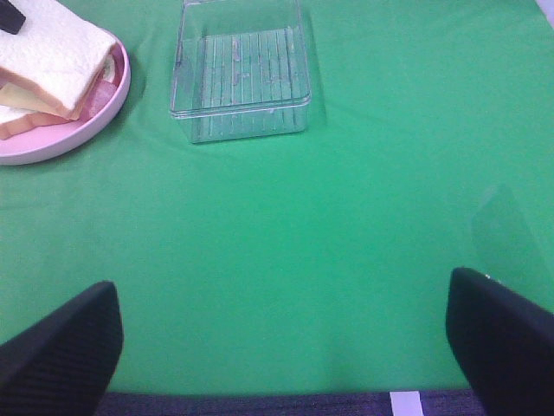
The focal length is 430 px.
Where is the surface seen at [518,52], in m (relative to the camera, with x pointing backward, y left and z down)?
(-0.463, -0.255, -0.148)

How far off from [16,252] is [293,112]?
276 mm

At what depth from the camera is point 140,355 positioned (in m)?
0.32

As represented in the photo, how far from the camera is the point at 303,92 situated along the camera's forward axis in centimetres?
45.9

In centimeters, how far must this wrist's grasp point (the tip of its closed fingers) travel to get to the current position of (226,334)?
22.1

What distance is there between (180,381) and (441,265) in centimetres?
21.3

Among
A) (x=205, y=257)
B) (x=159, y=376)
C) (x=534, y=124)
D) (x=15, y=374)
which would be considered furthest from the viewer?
(x=534, y=124)

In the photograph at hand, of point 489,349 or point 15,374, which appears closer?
point 15,374

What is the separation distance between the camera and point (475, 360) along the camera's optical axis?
0.350 feet

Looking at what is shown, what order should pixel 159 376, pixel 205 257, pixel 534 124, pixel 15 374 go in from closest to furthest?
pixel 15 374 < pixel 159 376 < pixel 205 257 < pixel 534 124

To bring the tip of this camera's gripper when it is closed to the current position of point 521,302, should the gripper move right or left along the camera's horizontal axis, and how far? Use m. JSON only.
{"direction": "right", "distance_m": 0.053}

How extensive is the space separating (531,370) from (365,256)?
26.4 centimetres

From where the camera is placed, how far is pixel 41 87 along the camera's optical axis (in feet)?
1.44

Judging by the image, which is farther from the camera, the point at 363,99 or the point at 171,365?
the point at 363,99

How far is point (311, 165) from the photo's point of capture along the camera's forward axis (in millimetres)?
406

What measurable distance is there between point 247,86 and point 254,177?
124 millimetres

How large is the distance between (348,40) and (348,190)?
0.687 ft

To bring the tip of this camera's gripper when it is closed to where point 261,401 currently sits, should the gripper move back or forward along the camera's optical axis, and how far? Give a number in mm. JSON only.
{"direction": "forward", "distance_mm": 179}

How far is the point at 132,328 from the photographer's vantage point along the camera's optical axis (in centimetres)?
33.5

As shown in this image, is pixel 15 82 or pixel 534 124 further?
pixel 15 82

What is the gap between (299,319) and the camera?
1.069 ft

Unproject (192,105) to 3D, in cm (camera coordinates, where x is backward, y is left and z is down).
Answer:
(-46.4, 9.1, -9.3)

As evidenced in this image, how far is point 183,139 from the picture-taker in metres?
0.44

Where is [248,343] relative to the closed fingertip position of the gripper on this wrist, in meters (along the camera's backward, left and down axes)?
(-0.200, 0.022, 0.080)

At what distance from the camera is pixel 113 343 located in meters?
0.11

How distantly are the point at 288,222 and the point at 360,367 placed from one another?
0.13m

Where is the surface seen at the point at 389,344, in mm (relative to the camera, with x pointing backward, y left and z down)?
(-310, -79, 108)
